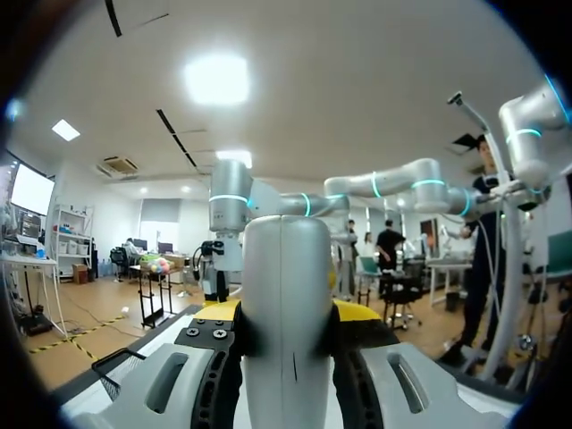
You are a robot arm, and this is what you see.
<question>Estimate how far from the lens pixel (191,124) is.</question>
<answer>2.10 m</answer>
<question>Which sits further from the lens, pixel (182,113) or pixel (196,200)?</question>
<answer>Pixel (196,200)</answer>
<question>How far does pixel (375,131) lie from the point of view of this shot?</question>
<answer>2.31 m</answer>
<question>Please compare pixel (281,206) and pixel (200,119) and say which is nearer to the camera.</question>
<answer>Pixel (281,206)</answer>
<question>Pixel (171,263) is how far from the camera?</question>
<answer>1.99 m</answer>
